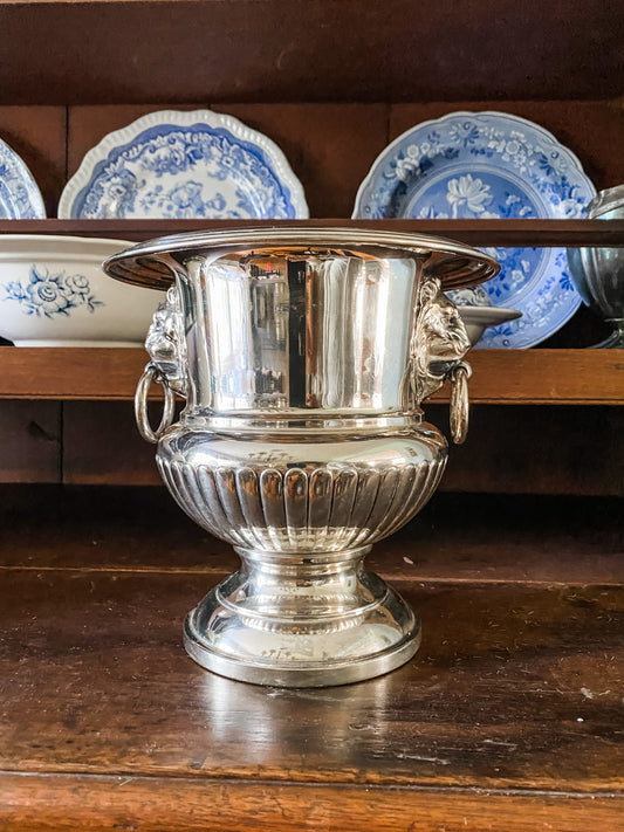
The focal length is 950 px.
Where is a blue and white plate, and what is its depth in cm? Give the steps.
Location: (185, 173)
Edges: (68, 183), (293, 173)
Apparent span = √((293 - 68)² + (183 - 173)²) = 225 px
Real span ≈ 23.5 cm
Distance from the camera = focal length × real span / apparent span = 950 × 23.5 / 225 = 99.2 cm
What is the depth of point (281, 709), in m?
0.553
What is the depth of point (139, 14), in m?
0.843
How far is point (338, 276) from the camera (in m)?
0.567
